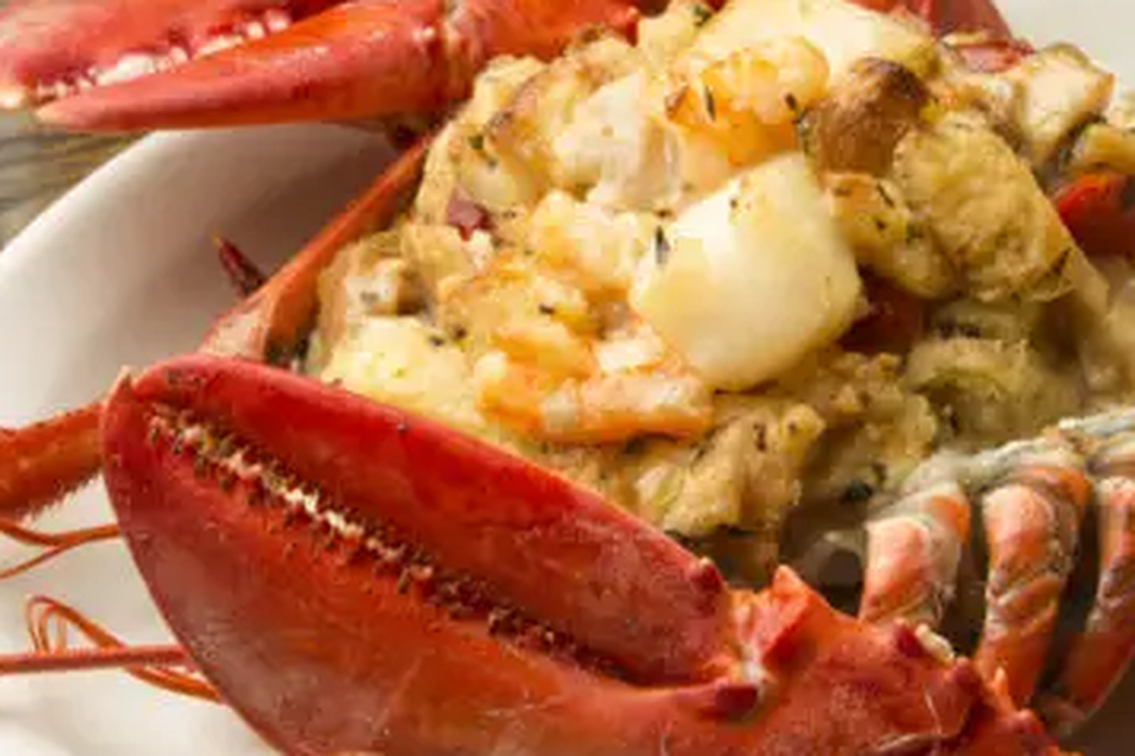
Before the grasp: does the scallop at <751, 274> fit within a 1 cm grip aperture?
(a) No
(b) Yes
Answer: (a)
